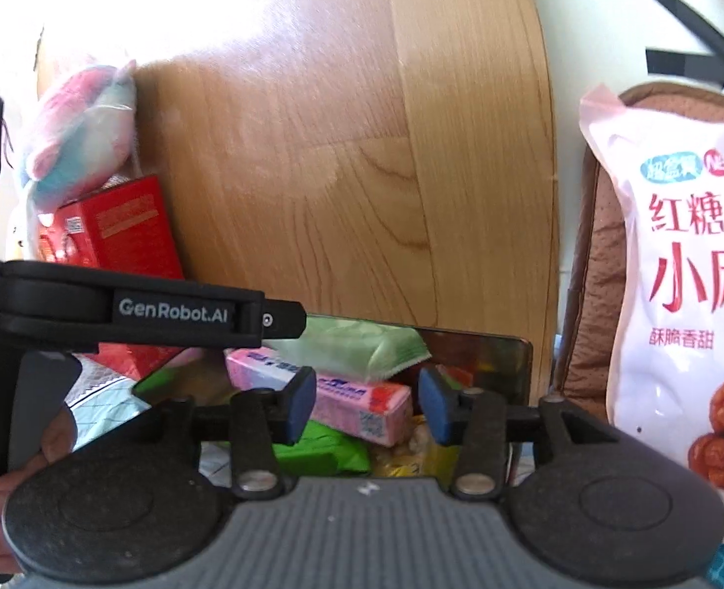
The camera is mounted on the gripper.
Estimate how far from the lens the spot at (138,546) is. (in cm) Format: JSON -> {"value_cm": 3.6}
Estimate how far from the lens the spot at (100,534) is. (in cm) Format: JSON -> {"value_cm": 3.6}
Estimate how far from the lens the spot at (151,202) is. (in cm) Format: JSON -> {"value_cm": 32.2}
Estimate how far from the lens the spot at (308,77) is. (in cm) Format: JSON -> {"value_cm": 22.3}
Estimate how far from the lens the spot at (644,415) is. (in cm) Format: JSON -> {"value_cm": 13.2}
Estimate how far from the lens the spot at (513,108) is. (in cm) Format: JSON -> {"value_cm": 17.8}
